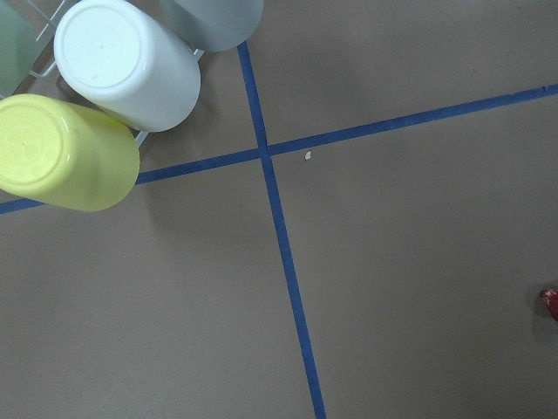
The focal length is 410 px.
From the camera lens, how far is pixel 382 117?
377mm

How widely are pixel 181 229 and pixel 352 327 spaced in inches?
7.25

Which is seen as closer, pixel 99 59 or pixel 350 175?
pixel 99 59

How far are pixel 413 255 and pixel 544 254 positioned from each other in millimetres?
121

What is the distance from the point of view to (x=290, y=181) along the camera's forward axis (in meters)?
0.379

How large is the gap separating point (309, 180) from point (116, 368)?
254 mm

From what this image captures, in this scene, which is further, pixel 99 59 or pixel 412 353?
pixel 412 353

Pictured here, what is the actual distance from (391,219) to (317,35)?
0.184 meters

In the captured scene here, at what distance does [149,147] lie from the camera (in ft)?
1.249

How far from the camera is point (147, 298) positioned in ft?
1.250

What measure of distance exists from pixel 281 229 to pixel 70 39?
0.738 feet

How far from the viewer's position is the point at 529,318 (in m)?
0.375

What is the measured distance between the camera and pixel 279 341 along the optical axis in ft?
1.244

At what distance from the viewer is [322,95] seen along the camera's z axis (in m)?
0.378

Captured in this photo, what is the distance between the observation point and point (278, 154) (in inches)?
14.91

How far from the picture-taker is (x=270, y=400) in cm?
37.9

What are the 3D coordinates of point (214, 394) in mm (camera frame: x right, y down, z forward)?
(-61, 171, 380)

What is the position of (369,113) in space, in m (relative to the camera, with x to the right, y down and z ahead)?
(0.083, -0.092, 0.377)

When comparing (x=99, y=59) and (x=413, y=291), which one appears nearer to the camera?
(x=99, y=59)

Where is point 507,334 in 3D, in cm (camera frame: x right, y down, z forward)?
(21.2, 11.4, 37.5)

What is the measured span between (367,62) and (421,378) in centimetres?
29.8
